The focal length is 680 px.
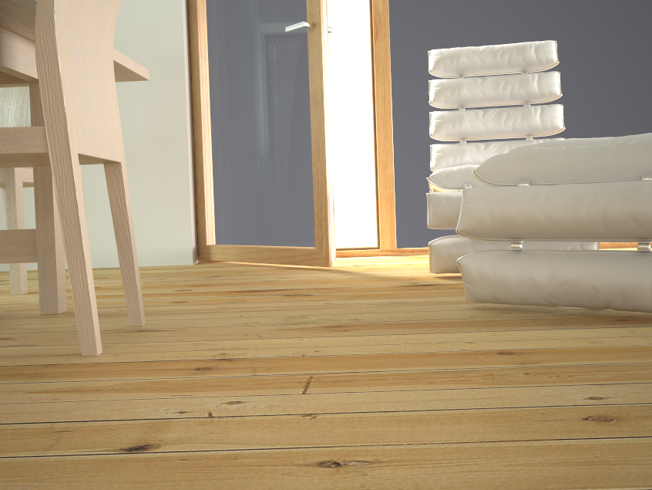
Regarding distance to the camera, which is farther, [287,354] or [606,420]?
[287,354]

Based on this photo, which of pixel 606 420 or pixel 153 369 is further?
pixel 153 369

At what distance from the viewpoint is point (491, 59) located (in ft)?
9.95

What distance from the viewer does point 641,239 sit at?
1.48 m

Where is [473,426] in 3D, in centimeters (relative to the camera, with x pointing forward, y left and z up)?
(83, -18, -22)

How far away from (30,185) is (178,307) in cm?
115

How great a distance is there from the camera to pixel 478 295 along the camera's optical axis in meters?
1.68

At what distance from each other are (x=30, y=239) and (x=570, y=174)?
1421 mm

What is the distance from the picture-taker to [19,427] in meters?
0.88

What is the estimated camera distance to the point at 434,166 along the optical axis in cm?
295

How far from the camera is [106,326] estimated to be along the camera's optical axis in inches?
64.4

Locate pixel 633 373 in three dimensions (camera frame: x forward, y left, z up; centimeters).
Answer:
(104, -46, -19)

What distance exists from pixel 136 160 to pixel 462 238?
68.0 inches

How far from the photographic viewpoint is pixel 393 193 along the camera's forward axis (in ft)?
11.3

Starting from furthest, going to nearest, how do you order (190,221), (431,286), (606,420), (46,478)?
(190,221)
(431,286)
(606,420)
(46,478)

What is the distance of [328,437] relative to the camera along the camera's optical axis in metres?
0.80

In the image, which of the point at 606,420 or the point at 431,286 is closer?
the point at 606,420

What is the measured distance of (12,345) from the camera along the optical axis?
4.71 ft

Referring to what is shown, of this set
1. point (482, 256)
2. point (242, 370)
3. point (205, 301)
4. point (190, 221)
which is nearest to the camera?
point (242, 370)

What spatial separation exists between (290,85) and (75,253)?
1.80 m

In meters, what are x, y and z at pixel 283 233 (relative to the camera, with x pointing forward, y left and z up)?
(3.01, 0.19, 0.05)

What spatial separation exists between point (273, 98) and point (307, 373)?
82.0 inches

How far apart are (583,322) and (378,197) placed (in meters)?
2.09
